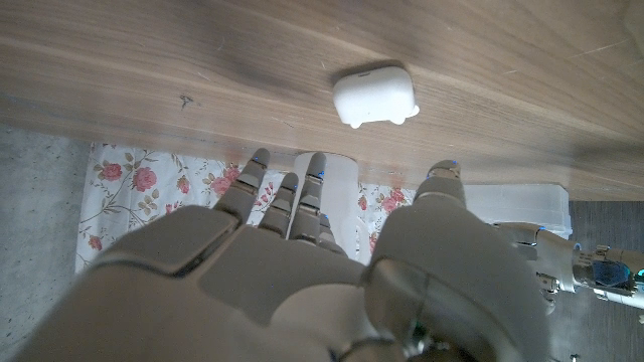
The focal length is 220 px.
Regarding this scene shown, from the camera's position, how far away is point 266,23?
13.0 centimetres

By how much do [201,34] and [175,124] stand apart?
262mm

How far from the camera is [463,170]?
0.450 metres

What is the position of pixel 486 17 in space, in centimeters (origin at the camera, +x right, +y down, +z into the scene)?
(8.0, -7.8, 11.1)

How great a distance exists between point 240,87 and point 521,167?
450mm

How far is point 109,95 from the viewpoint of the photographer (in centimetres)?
26.5

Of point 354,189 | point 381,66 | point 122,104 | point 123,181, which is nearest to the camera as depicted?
point 381,66

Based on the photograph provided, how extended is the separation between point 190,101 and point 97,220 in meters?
0.667

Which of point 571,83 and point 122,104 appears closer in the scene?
point 571,83

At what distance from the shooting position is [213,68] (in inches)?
7.24

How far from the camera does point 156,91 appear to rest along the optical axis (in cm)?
23.8

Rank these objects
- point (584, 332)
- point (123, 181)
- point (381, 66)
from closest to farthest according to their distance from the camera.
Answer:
point (381, 66) < point (123, 181) < point (584, 332)

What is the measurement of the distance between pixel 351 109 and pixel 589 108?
0.628 feet

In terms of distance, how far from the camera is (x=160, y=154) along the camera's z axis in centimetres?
66.4

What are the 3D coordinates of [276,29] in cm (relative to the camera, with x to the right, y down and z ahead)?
(-3.0, -8.8, 13.4)

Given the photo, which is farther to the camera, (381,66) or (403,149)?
(403,149)

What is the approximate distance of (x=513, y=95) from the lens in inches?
6.78

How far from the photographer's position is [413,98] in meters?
0.159

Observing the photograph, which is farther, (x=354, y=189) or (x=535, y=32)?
(x=354, y=189)

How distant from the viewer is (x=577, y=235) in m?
1.513

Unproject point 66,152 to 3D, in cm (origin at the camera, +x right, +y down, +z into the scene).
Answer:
(-76.5, -9.9, 66.0)

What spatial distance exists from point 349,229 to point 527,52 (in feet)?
1.108

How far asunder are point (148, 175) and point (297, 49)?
72.0 centimetres
